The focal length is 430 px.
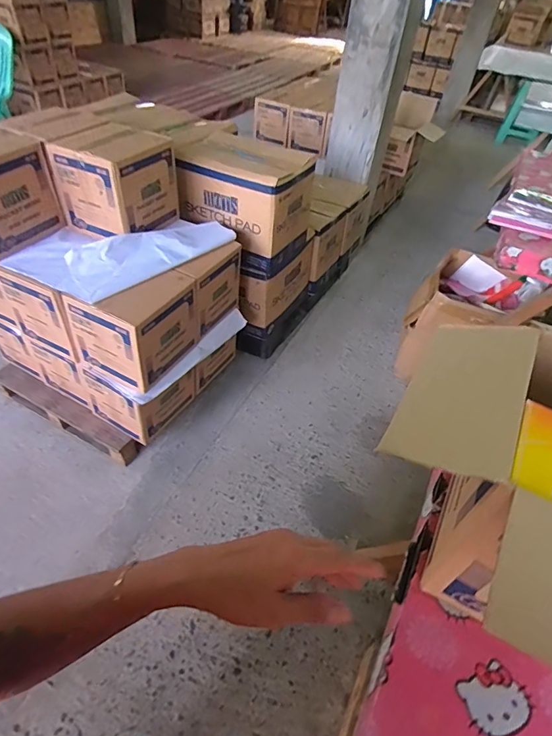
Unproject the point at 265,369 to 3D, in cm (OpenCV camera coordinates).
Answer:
(-5.5, 0.8, 220.6)

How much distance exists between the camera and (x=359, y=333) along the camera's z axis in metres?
2.538

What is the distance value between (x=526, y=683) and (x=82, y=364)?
1.486 meters

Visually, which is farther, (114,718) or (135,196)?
(135,196)

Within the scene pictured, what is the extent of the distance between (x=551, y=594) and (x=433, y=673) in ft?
0.935

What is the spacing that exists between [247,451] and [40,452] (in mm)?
873

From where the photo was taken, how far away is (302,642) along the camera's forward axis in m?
1.367

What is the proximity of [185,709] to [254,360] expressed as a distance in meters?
1.470

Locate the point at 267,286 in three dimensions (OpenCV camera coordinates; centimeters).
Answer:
(-4.0, -37.5, 196.7)

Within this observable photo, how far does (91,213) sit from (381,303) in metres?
1.809

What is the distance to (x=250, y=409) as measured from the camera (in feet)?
6.591

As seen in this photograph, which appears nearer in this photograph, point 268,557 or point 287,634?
point 268,557

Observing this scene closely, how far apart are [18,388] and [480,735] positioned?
2.087 meters

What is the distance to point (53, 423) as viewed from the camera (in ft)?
6.165

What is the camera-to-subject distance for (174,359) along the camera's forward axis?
5.065 feet

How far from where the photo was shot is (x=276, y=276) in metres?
1.964

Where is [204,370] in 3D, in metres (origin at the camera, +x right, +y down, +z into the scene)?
(-0.311, 0.013, 1.862)

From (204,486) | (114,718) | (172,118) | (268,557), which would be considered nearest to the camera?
(268,557)

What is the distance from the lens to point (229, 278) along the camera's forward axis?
5.636 feet

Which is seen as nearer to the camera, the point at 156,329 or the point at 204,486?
the point at 156,329

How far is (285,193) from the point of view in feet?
5.451

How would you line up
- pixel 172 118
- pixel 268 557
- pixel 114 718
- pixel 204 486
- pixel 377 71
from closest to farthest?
1. pixel 268 557
2. pixel 114 718
3. pixel 204 486
4. pixel 172 118
5. pixel 377 71

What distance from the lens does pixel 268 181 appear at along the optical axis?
1.669 metres
